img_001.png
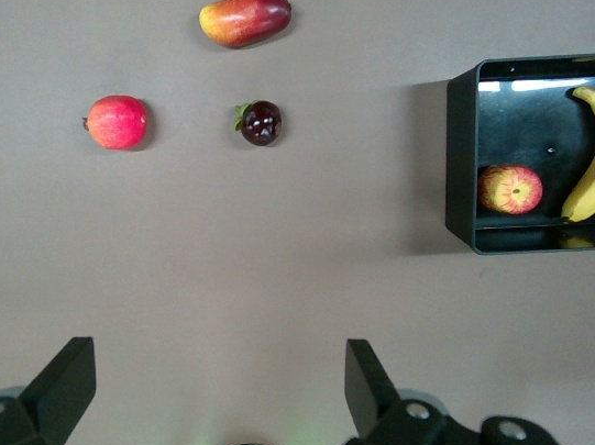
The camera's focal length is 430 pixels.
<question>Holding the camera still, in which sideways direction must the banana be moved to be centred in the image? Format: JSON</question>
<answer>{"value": "left"}</answer>
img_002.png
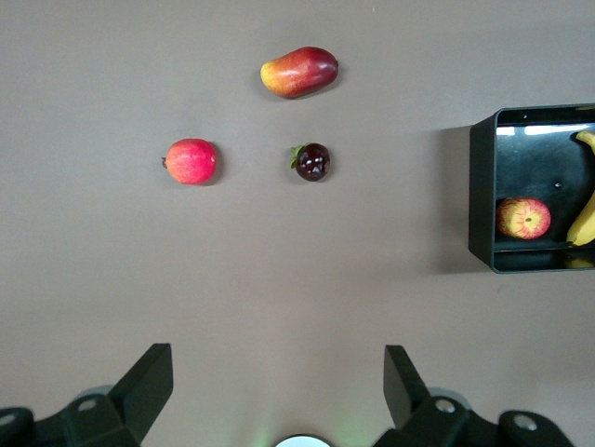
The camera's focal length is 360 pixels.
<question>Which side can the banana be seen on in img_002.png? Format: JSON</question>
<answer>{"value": "right"}</answer>
